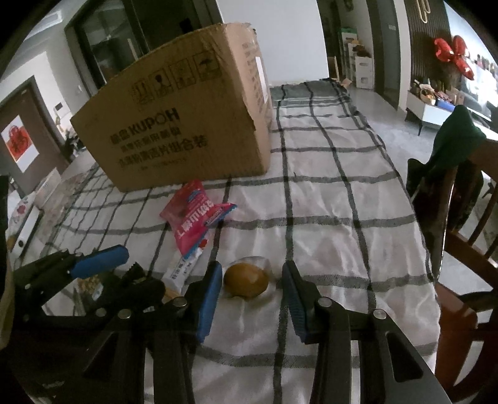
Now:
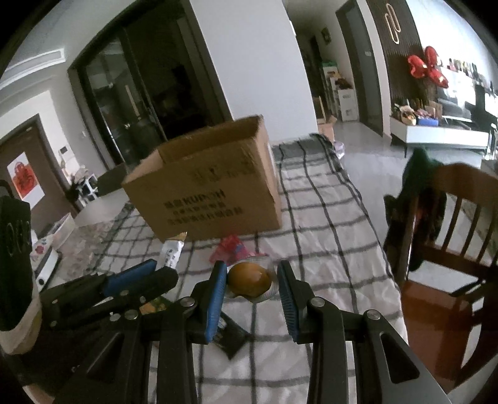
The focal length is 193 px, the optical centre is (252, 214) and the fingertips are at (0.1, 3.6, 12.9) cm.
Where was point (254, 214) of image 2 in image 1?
[224, 147]
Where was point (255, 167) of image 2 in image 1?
[222, 67]
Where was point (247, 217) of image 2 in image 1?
[215, 153]
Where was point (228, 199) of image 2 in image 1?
[184, 123]
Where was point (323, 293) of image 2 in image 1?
[324, 292]
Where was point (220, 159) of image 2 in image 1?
[170, 61]
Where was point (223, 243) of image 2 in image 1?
[181, 190]
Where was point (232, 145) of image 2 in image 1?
[188, 37]
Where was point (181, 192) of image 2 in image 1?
[126, 118]
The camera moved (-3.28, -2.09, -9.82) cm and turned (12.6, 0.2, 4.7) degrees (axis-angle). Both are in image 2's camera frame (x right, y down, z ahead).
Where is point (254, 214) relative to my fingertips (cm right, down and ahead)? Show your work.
Same point in image 1: (224, 147)
Lens distortion: small
Corrected for the turn = (224, 147) rotated by (-12.6, -0.2, -4.7) degrees = (221, 194)
Disparity in x = 221 - 254 = -33 px
Pixels from centre = 221 - 252 = -31 px
Depth = (focal length × move right - pixels from centre × move ahead) / disparity = (193 × (-3.28) - (-31) × (-9.82)) / (-33) = (-633.04 - 304.42) / (-33) = -937.46 / (-33) = 28.4 cm
Right of the camera = (x - centre x) × depth / focal length = (254 - 252) × 28.4 / 193 = 0.3 cm
Down from the camera = (y - centre y) × depth / focal length = (214 - 214) × 28.4 / 193 = 0.0 cm
From the fingertips = (right, down, depth) - fingertips = (0.3, 0.0, 28.4) - (0.1, 3.6, 12.9) = (0.2, -3.6, 15.5) cm
Between the fingers? no
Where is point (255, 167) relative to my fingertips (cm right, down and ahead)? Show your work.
Same point in image 1: (222, 67)
Lens distortion: too large to triangulate
Depth ≈ 22.5 cm
Right of the camera = (x - centre x) × depth / focal length = (255 - 252) × 22.5 / 193 = 0.3 cm
Down from the camera = (y - centre y) × depth / focal length = (167 - 214) × 22.5 / 193 = -5.5 cm
From the fingertips = (right, down, depth) - fingertips = (0.3, -5.5, 22.5) - (0.1, 3.6, 12.9) = (0.2, -9.1, 9.6) cm
Between the fingers? no
